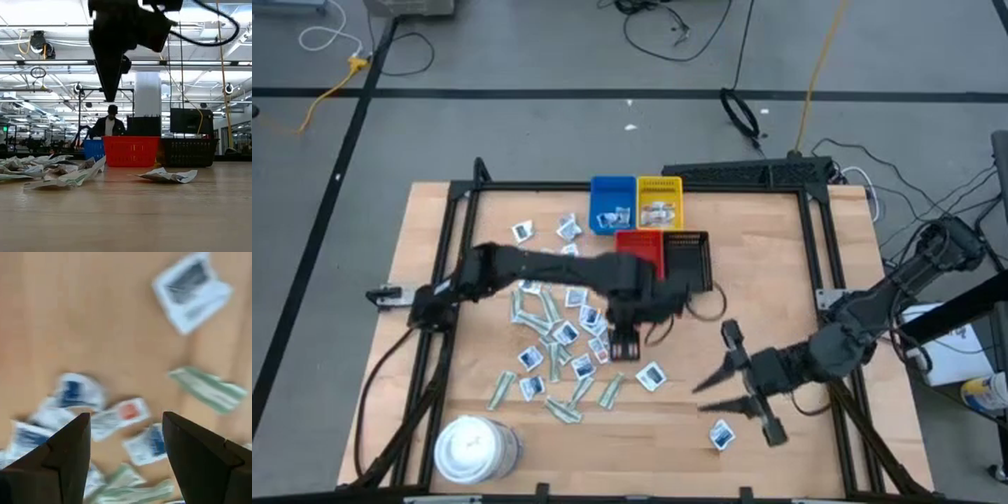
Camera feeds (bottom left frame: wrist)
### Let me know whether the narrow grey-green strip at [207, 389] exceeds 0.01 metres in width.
Yes.

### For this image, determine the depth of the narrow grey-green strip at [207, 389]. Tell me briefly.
In camera coordinates, the narrow grey-green strip at [207, 389] has a depth of 0.220 metres.

